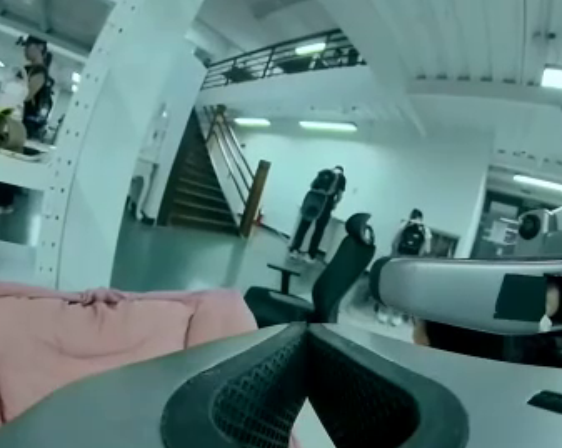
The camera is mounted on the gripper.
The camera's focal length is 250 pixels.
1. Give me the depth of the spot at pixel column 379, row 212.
3.79m
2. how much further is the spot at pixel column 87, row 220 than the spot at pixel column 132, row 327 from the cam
0.44m
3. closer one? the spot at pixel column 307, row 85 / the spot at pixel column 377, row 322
the spot at pixel column 377, row 322
